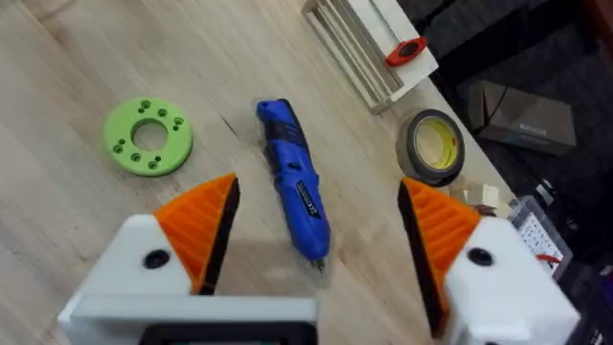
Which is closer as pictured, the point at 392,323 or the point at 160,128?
the point at 160,128

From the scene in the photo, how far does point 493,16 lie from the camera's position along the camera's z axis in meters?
1.99

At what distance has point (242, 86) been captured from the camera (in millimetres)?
454

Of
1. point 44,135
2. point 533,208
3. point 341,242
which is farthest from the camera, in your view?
point 533,208

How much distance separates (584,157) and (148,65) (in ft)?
7.99

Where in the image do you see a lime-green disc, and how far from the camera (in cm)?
(148,136), 40.0 cm

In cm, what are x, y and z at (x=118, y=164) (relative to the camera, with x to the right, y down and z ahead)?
(-21.2, -0.3, 38.5)

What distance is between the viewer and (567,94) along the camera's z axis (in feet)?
6.86

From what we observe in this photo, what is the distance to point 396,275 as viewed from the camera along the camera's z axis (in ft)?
1.60

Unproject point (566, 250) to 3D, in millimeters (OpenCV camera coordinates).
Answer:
(417, 136, 570)

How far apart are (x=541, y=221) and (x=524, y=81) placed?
1.73 metres

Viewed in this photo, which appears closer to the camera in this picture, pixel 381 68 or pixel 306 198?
pixel 306 198

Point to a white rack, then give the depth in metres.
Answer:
(369,43), 0.483 metres

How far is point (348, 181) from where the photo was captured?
486 mm

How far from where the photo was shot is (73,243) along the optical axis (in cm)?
35.9

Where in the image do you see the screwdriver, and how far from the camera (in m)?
[294,192], 0.413 m

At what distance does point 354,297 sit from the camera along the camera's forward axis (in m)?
0.46

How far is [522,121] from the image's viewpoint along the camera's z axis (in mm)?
1742

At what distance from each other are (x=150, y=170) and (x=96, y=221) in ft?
0.25

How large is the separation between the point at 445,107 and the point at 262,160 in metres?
0.32

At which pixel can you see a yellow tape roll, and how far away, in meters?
[432, 144], 0.545 meters
